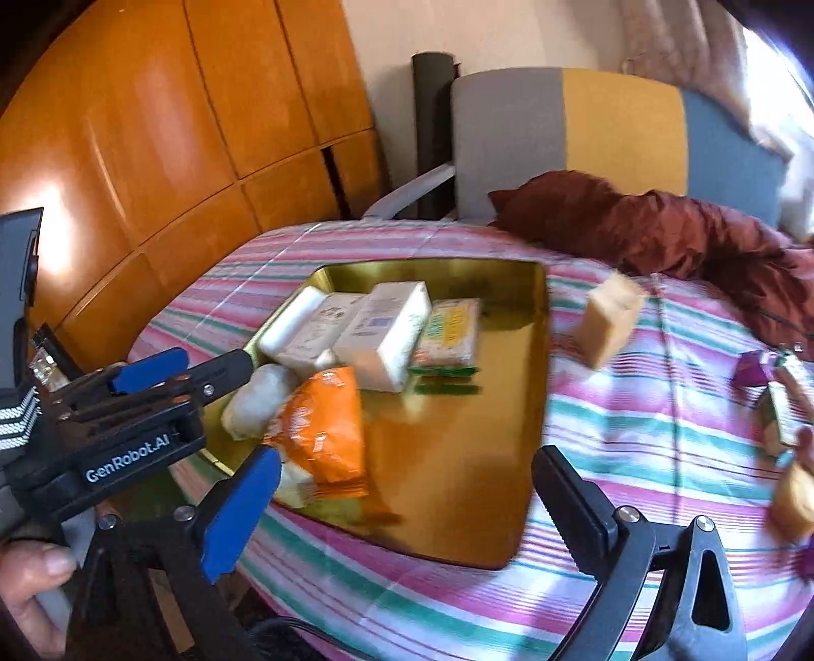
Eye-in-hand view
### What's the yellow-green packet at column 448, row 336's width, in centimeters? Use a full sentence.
A grasp on the yellow-green packet at column 448, row 336 requires a jaw opening of about 5.1 centimeters.

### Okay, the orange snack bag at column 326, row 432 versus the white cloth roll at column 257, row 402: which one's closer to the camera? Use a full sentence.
Between the orange snack bag at column 326, row 432 and the white cloth roll at column 257, row 402, the one more in the foreground is the orange snack bag.

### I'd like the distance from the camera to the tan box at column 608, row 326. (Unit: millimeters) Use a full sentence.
The tan box at column 608, row 326 appears at a camera distance of 211 millimeters.

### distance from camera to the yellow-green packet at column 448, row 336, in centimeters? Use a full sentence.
The yellow-green packet at column 448, row 336 sits 27.2 centimeters from the camera.

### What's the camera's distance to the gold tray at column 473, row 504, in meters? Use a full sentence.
Looking through the camera, the gold tray at column 473, row 504 is about 0.192 meters away.

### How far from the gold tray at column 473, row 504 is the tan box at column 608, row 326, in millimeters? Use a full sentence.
The distance from the tan box at column 608, row 326 to the gold tray at column 473, row 504 is 171 millimeters.

